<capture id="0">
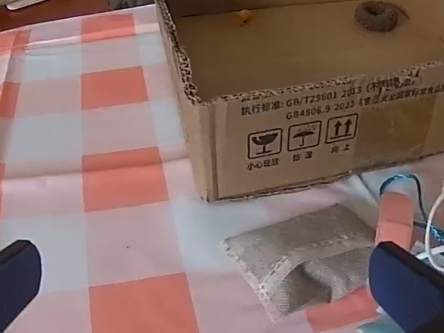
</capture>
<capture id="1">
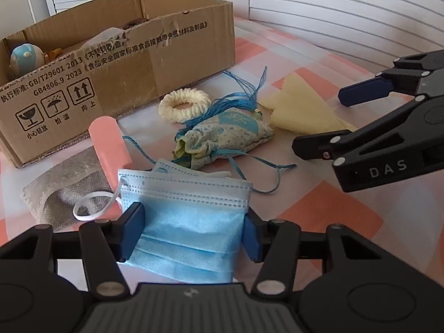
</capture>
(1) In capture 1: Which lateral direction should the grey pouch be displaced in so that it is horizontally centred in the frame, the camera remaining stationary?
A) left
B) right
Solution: B)
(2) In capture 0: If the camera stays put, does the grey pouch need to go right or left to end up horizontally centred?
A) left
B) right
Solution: A)
